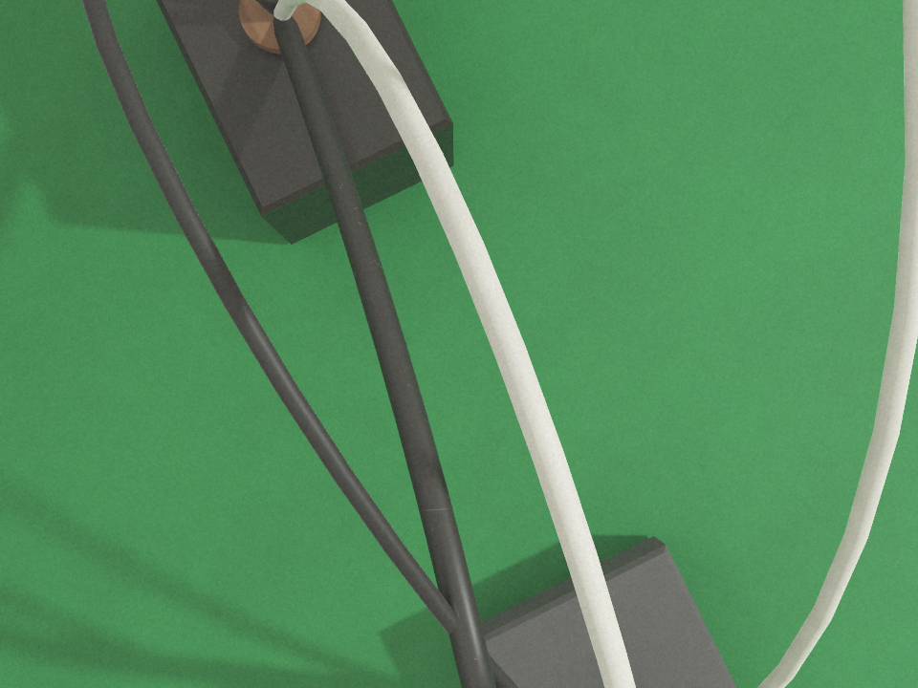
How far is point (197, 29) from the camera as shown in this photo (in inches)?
14.34

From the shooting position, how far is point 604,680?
20.4 centimetres

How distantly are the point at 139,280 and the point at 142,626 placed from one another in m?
0.139

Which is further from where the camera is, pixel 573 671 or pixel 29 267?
pixel 29 267

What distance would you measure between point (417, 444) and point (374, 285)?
0.164ft

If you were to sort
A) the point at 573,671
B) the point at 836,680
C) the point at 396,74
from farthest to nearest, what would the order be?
the point at 836,680
the point at 573,671
the point at 396,74

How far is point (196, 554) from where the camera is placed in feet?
1.396

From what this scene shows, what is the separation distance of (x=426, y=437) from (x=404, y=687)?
18.0 centimetres

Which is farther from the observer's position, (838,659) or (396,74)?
(838,659)

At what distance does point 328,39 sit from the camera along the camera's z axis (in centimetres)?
36.4

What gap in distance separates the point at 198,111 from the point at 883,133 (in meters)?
0.280

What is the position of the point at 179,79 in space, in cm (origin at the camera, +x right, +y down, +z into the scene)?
(-11.5, -10.8, 43.5)

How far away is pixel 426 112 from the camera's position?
1.191 ft

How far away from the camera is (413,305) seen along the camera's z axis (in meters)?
0.431

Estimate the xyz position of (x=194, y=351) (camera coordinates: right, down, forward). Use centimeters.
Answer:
(-10.7, 0.3, 43.0)

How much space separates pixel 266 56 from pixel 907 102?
0.246m

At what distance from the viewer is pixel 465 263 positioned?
0.638 ft

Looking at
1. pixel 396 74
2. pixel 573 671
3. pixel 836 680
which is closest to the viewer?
pixel 396 74

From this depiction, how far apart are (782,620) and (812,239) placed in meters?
0.154

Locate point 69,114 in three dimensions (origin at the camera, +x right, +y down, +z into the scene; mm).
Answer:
(-159, -94, 434)

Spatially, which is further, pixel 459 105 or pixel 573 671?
pixel 459 105

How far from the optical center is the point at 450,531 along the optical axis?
27.4 centimetres

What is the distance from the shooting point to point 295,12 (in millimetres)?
360
